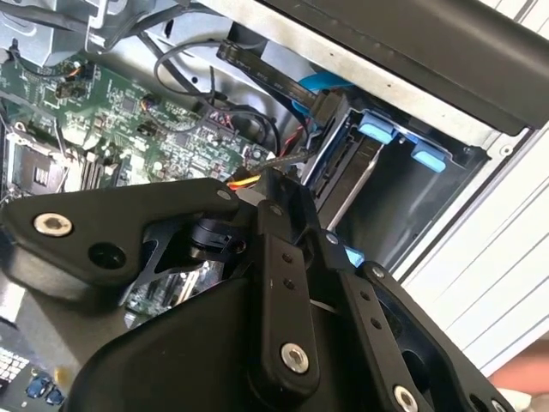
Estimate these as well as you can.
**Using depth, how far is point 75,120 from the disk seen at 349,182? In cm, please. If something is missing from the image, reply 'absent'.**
28.8 centimetres

